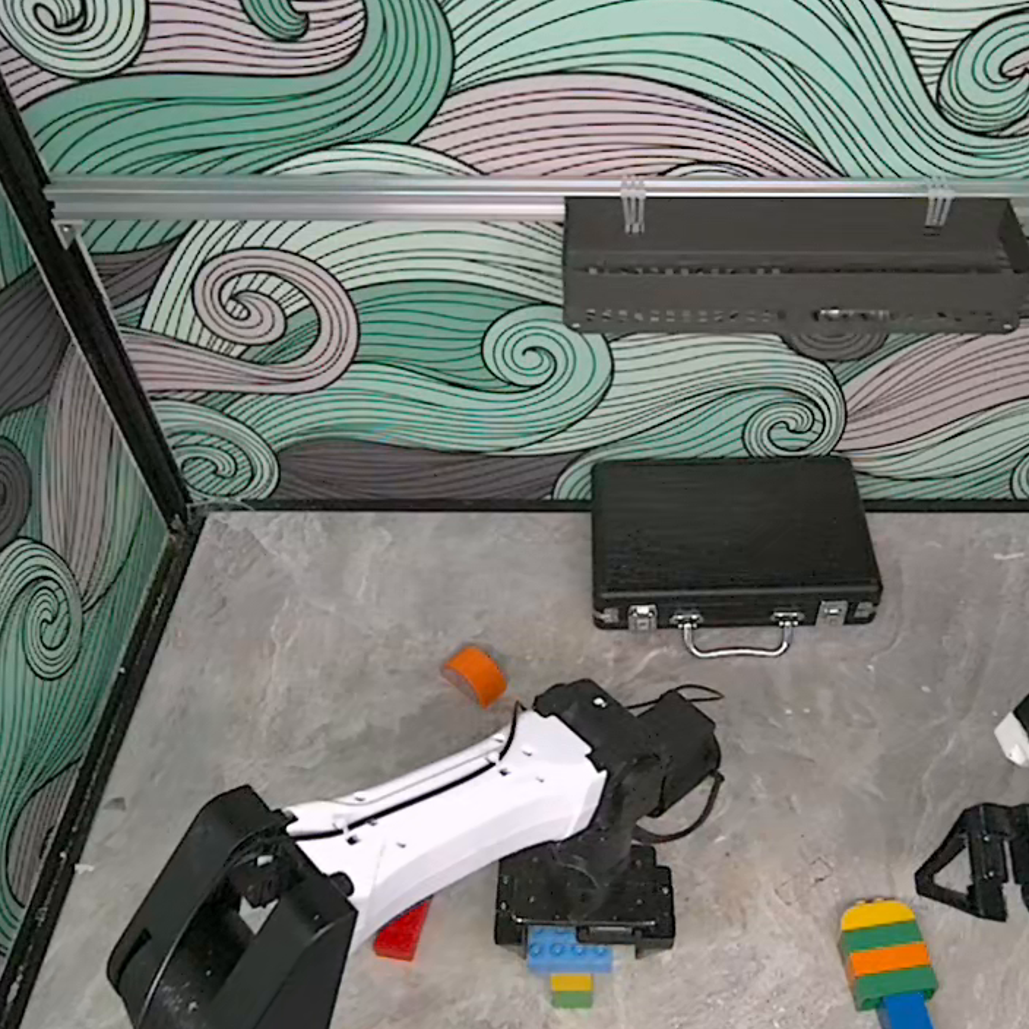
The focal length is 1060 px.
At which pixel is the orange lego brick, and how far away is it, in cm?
(864, 962), 87.3 cm
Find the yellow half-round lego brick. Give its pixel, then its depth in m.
(867, 911), 0.888 m
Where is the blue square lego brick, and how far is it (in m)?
(908, 1022), 0.842 m
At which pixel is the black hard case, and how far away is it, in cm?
(734, 550), 122.7 cm
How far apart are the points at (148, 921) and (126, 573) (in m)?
0.782
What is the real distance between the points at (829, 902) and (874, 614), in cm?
32.3
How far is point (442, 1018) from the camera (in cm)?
86.6
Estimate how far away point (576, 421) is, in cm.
119.9
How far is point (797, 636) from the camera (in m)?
1.105
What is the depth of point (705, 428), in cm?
120.6
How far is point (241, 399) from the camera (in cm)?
117.4
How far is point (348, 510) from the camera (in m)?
1.250
